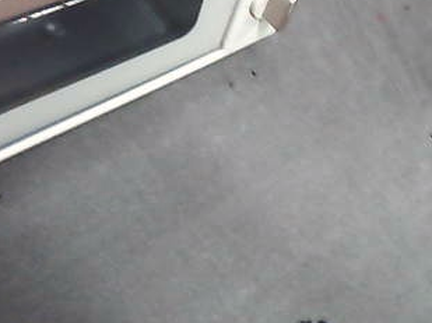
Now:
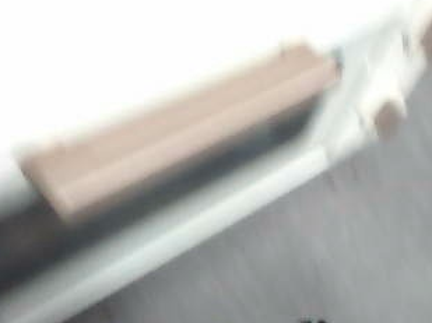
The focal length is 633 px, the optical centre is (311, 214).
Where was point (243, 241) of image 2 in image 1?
[141, 131]
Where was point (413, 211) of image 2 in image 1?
[310, 109]
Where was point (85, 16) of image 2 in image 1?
out of view
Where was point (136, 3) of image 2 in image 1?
out of view
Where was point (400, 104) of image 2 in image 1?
out of view
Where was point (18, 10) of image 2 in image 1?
out of view
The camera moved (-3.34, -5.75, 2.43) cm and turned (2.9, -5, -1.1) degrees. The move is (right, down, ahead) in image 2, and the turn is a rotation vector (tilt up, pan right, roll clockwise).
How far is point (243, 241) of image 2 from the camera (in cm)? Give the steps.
In image 1: (141, 131)
Lens distortion: small
Corrected for the turn = (141, 131) rotated by (-2.9, 5, 1.1) degrees = (201, 162)
Parallax in y = 162 - 241 = -79 px
Pixels from centre = 162 - 214 = -52 px
Depth = (focal length * move down - pixels from centre * move ahead) / parallax = (633 * (-5.75) - (-52) * 2.43) / (-79) = (-3639.75 - (-126.36)) / (-79) = -3513.39 / (-79) = 44.5 cm
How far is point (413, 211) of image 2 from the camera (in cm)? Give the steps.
In image 1: (310, 109)
Lens distortion: small
Corrected for the turn = (310, 109) rotated by (-2.9, 5, 1.1) degrees = (367, 142)
Parallax in y = 142 - 211 = -69 px
Pixels from centre = 142 - 214 = -72 px
Depth = (focal length * move down - pixels from centre * move ahead) / parallax = (633 * (-5.75) - (-72) * 2.43) / (-69) = (-3639.75 - (-174.96)) / (-69) = -3464.79 / (-69) = 50.2 cm
